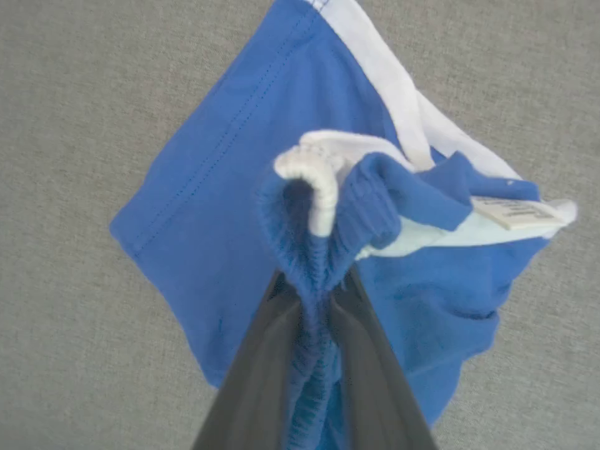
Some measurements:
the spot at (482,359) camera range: 15 centimetres
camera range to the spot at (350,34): 14 centimetres
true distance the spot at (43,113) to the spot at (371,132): 18 centimetres
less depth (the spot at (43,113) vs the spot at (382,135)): the spot at (382,135)
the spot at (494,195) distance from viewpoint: 13 centimetres
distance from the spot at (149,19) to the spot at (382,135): 14 centimetres
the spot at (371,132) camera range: 15 centimetres
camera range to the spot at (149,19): 16 centimetres
